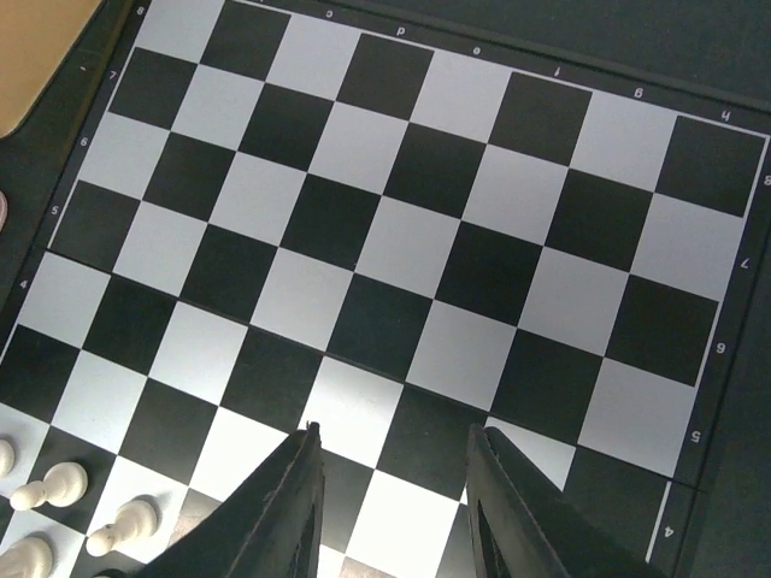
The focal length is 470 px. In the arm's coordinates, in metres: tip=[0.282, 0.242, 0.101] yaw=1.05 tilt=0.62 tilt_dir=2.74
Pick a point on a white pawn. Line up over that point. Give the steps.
White pawn: at (135, 524)
Where the gripper would land: (410, 416)
Offset right in the image ≈ -0.098 m
Offset up in the image ≈ -0.038 m
Image right, in the arm's axes = (cos(yaw), sin(yaw)) = (cos(1.05), sin(1.05)) = (0.498, 0.867)
Image up, in the arm's axes = (-sin(yaw), cos(yaw)) = (-0.867, 0.498)
Move = offset right × image right + offset up × image up = -0.098 × (0.498, 0.867) + (-0.038) × (-0.867, 0.498) = (-0.016, -0.104) m
Goal = tip + move = (0.282, 0.242) + (-0.016, -0.104) = (0.266, 0.138) m
Length of the move = √((-0.016)² + (-0.104)²) = 0.105 m
Already lined up (within 0.02 m)? 0.105 ≥ 0.02, so no
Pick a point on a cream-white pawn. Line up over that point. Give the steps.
Cream-white pawn: at (28, 559)
Where the gripper would land: (410, 416)
Offset right in the image ≈ -0.139 m
Offset up in the image ≈ -0.051 m
Image right, in the arm's axes = (cos(yaw), sin(yaw)) = (cos(1.05), sin(1.05)) = (0.498, 0.867)
Image up, in the arm's axes = (-sin(yaw), cos(yaw)) = (-0.867, 0.498)
Move = offset right × image right + offset up × image up = -0.139 × (0.498, 0.867) + (-0.051) × (-0.867, 0.498) = (-0.025, -0.146) m
Goal = tip + move = (0.282, 0.242) + (-0.025, -0.146) = (0.257, 0.096) m
Length of the move = √((-0.025)² + (-0.146)²) = 0.148 m
Already lined up (within 0.02 m)? 0.148 ≥ 0.02, so no
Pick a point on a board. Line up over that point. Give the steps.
Board: at (389, 231)
Where the gripper would land: (410, 416)
Offset right in the image ≈ -0.007 m
Offset up in the image ≈ 0.069 m
Image right, in the arm's axes = (cos(yaw), sin(yaw)) = (cos(1.05), sin(1.05)) = (0.498, 0.867)
Image up, in the arm's axes = (-sin(yaw), cos(yaw)) = (-0.867, 0.498)
Move = offset right × image right + offset up × image up = -0.007 × (0.498, 0.867) + 0.069 × (-0.867, 0.498) = (-0.063, 0.028) m
Goal = tip + move = (0.282, 0.242) + (-0.063, 0.028) = (0.219, 0.270) m
Length of the move = √((-0.063)² + 0.028²) = 0.069 m
Already lined up (within 0.02 m)? 0.069 ≥ 0.02, so no
